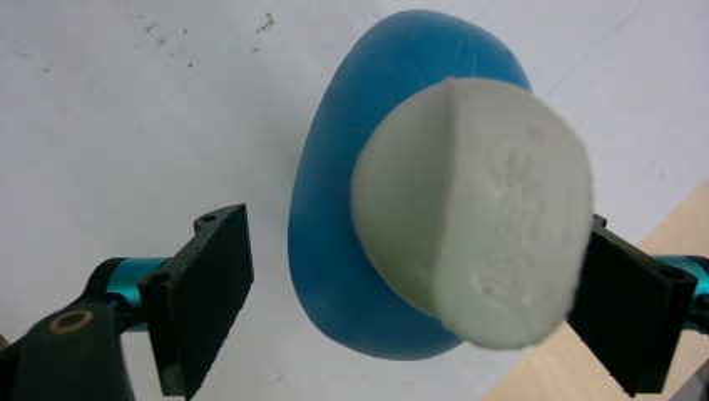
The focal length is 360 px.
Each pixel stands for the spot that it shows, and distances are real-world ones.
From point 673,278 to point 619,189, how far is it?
0.773 ft

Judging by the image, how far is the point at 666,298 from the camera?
0.203 ft

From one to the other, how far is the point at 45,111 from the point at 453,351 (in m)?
0.297

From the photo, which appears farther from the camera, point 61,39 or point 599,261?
point 61,39

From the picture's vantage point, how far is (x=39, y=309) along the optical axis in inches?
8.48

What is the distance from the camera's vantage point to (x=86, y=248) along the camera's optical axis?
21.8 centimetres

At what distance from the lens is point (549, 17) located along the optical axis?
251 millimetres

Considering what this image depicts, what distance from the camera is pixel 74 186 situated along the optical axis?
0.715 ft

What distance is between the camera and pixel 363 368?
0.236 metres

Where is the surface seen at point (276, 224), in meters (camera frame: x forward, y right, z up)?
(0.231, -0.049, -0.016)

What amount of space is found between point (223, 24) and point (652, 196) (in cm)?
31.8

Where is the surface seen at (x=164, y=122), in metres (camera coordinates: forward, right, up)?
(0.224, -0.117, 0.048)

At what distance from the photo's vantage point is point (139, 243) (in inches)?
8.73

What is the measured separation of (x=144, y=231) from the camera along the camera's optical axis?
0.222m

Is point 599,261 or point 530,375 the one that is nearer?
point 599,261

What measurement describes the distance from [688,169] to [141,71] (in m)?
0.380

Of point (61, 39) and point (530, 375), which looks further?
point (530, 375)
